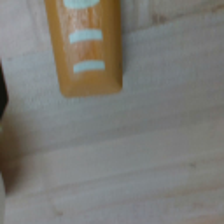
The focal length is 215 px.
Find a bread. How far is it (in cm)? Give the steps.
Pixel: (86, 46)
Edges: (53, 49), (122, 46)
Span in the image = √((122 − 53)² + (49 − 46)²) = 69 px
Real span ≈ 4.4 cm
Depth = focal length × real span ÷ span in the image = 215 × 4.4 ÷ 69 = 13.7 cm
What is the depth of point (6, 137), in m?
0.196
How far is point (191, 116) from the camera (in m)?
0.190
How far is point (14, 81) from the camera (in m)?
0.173
